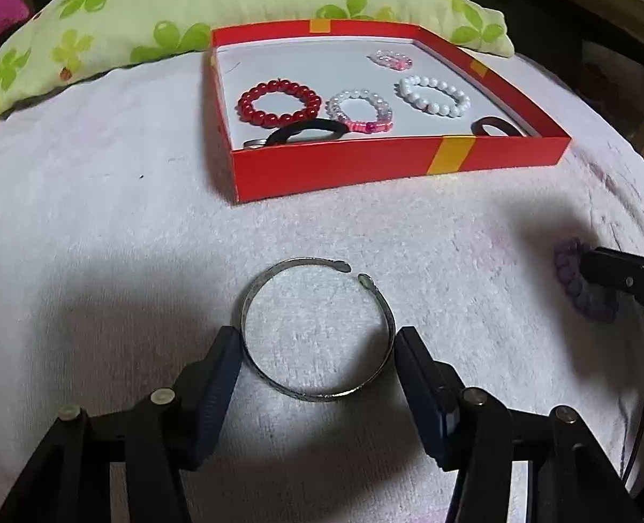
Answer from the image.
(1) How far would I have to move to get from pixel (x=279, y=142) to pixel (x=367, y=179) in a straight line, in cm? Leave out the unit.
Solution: 5.6
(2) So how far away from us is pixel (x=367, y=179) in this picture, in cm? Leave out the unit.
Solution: 17.9
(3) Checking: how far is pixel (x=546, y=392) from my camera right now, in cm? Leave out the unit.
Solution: 11.8
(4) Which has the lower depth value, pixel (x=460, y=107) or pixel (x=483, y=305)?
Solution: pixel (x=483, y=305)
